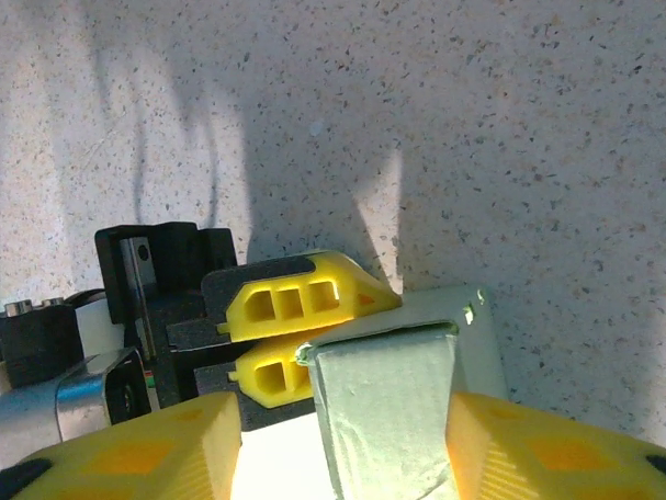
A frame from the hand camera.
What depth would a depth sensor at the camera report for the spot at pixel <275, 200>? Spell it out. twenty-four centimetres
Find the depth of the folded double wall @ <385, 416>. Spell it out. ten centimetres
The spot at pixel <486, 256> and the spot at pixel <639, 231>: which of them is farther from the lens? the spot at pixel <486, 256>
